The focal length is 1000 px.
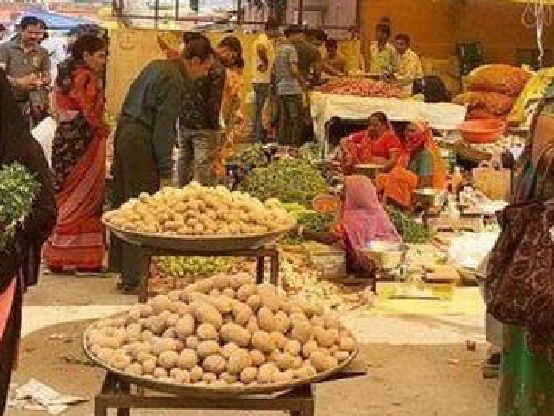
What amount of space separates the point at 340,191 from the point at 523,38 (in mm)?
8484

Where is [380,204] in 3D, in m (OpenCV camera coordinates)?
(0.86, -0.04, 8.36)

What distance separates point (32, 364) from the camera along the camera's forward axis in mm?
6048

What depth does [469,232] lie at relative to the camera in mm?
9030

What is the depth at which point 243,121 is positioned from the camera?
12.1 metres

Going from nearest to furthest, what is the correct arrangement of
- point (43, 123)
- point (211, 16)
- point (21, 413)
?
point (21, 413), point (43, 123), point (211, 16)

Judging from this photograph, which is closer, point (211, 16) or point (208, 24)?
point (208, 24)

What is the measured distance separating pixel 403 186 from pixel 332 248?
1.15m

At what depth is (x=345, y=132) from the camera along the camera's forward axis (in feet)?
37.6

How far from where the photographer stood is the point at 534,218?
4399 mm

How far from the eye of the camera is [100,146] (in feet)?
26.5

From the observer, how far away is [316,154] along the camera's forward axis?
1056 cm

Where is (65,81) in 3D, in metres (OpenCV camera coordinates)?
(-1.68, -1.01, 7.93)

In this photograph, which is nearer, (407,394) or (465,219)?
(407,394)

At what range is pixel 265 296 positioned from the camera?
360 centimetres

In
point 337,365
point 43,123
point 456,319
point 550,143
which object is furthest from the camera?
point 43,123

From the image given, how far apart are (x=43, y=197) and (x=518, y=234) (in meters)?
2.05

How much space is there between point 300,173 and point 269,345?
5.84 metres

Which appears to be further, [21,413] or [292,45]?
[292,45]

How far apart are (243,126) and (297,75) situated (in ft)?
3.18

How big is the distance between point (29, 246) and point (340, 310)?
142 inches

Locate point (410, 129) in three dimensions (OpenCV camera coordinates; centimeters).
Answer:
(131, -77, 972)

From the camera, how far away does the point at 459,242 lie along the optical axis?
27.9 ft
